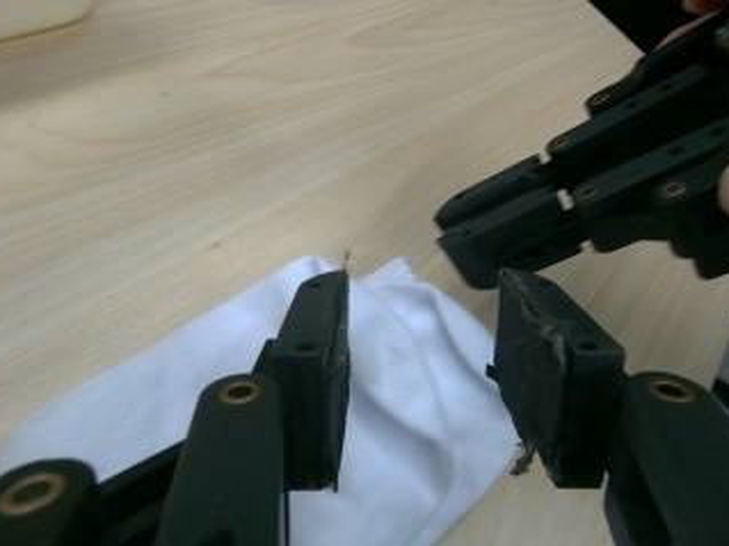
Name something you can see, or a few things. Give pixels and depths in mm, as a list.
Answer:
- cloth (188, 373): 138 mm

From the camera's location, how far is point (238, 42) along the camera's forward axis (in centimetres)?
23.2

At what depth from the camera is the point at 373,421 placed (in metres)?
0.153

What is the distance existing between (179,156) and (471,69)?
0.188m

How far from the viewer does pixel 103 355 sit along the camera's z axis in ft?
0.485

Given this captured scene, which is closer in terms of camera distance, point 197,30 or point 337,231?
point 337,231

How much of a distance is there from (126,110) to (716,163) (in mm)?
195

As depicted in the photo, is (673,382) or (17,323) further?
(17,323)

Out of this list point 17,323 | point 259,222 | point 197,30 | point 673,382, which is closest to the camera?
point 673,382

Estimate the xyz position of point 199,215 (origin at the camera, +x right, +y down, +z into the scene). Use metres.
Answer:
(-0.059, -0.021, 0.182)

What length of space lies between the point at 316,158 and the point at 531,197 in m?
0.102

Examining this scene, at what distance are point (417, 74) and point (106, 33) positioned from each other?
0.151m

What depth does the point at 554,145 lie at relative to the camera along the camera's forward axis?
0.515ft

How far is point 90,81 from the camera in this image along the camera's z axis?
19.2cm

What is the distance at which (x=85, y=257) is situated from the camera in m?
0.160

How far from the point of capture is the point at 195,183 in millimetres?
188

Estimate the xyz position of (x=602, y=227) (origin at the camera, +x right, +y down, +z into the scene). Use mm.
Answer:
(67, -13, 137)

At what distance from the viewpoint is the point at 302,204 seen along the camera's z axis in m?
0.202
